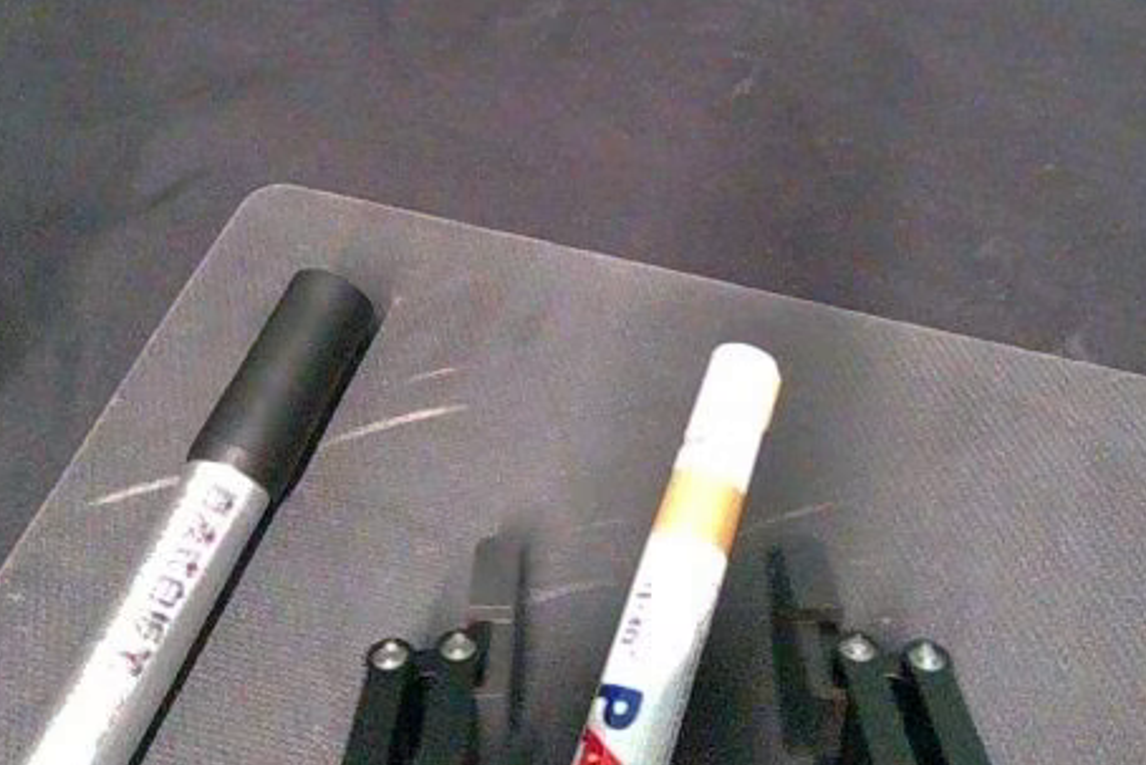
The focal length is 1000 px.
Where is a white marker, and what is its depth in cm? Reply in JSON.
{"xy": [637, 715], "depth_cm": 14.6}
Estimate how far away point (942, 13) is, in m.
0.28
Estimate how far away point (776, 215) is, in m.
0.24
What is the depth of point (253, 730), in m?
0.17
